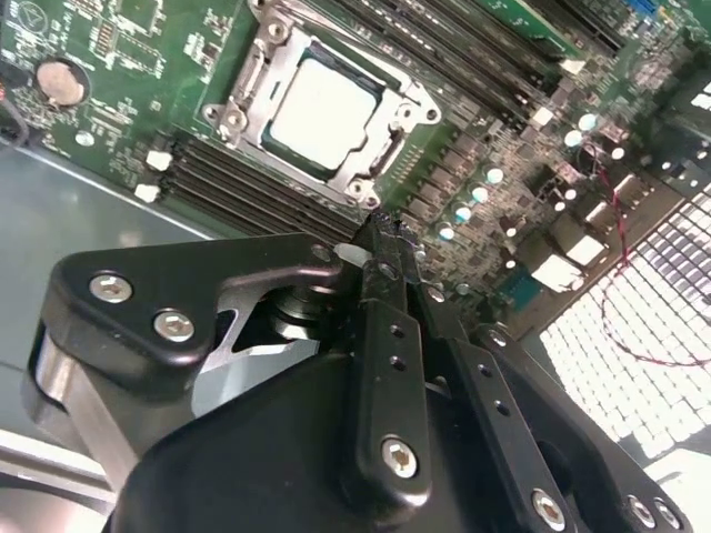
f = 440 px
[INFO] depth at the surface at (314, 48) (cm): 19.8
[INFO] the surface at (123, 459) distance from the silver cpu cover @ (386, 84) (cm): 19.0
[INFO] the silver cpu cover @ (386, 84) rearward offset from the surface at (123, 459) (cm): 14.6
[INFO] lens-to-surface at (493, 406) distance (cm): 8.1
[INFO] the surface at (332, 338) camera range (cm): 11.0
